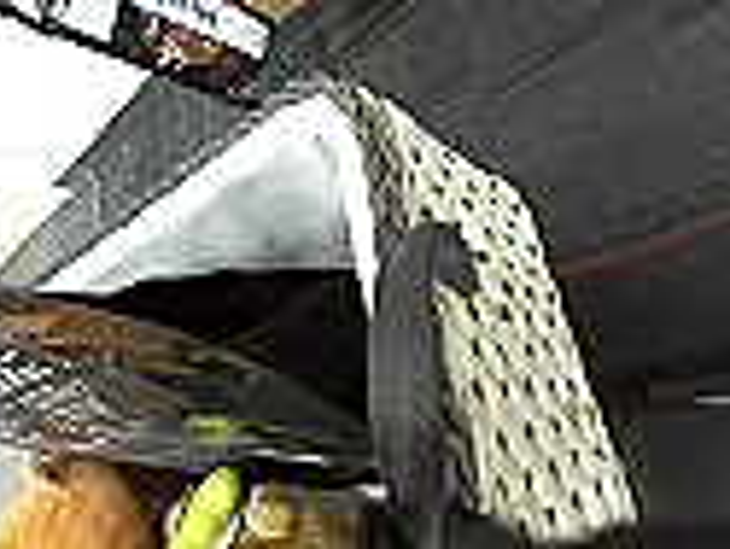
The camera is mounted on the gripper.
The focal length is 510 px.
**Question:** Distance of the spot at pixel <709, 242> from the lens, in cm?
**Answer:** 72.0 centimetres

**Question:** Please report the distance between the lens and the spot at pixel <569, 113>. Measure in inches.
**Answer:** 33.4 inches

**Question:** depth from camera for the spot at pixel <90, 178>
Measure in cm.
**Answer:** 196.7 centimetres

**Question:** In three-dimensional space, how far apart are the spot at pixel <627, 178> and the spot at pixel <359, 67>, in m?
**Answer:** 0.620 metres

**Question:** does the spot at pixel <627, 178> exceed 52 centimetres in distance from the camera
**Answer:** yes

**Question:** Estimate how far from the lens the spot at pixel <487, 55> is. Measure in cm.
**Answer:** 94.6 centimetres

